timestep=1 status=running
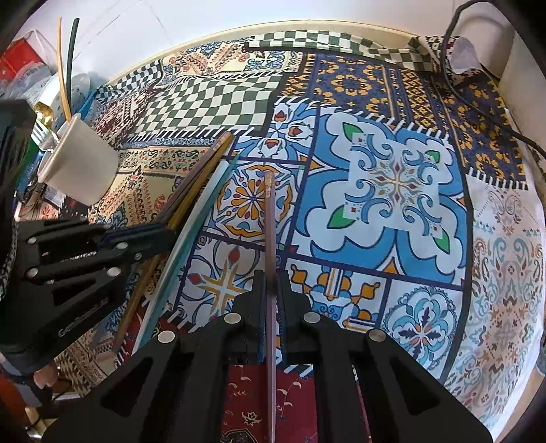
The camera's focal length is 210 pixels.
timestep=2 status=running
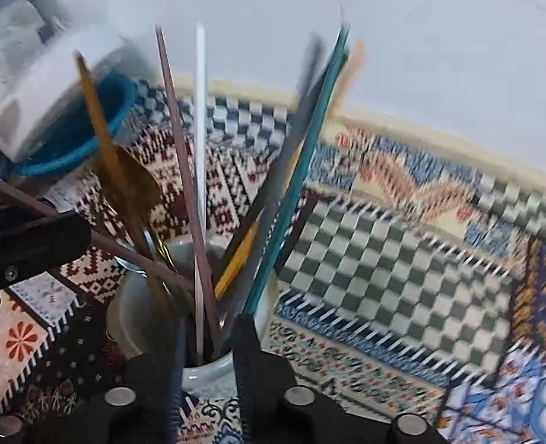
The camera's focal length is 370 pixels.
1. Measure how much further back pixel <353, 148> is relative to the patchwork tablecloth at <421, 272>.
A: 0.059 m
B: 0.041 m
A: 0.059 m
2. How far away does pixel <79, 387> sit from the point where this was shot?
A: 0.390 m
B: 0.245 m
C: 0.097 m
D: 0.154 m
B: 0.245 m
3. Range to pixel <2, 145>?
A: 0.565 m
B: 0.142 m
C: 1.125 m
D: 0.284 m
D: 0.284 m
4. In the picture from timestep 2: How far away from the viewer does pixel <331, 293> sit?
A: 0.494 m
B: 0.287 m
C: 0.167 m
B: 0.287 m
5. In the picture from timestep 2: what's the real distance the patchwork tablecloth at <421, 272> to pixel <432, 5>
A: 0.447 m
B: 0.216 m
B: 0.216 m
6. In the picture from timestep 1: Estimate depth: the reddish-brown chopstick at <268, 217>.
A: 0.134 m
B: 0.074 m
A: 0.134 m
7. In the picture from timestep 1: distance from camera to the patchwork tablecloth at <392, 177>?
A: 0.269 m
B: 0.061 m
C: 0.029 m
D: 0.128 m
D: 0.128 m
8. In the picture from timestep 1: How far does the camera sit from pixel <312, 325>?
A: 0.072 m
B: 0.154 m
A: 0.072 m
